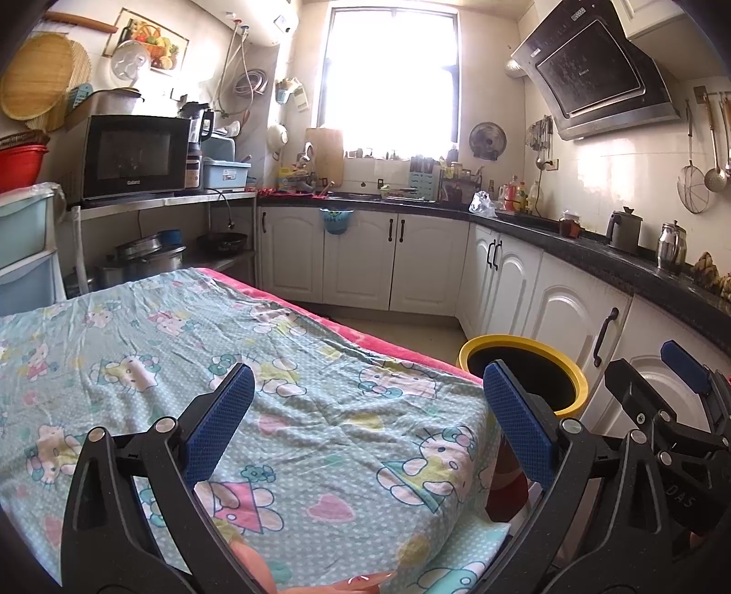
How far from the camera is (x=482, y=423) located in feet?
0.89

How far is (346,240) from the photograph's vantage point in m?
1.58

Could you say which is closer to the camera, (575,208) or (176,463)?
(176,463)

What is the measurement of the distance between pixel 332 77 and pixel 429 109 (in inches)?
33.47

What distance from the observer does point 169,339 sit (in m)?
0.36

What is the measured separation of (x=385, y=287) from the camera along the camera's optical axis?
1665 mm

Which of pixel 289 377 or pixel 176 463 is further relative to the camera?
pixel 289 377

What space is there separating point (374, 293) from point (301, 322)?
4.050 feet

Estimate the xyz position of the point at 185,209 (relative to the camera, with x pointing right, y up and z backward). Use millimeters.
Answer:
(-1058, 477, -1363)

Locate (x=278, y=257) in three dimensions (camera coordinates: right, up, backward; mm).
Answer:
(-532, 206, -1659)

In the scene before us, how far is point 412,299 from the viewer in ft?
5.49

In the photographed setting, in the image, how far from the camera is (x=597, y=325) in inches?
17.19

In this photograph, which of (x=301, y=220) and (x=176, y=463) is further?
(x=301, y=220)

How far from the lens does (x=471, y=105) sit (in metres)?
1.72

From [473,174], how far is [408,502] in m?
2.07

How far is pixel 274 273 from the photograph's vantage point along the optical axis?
5.573 ft

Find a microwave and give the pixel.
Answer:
(133,156)

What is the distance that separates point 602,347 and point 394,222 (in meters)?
1.26
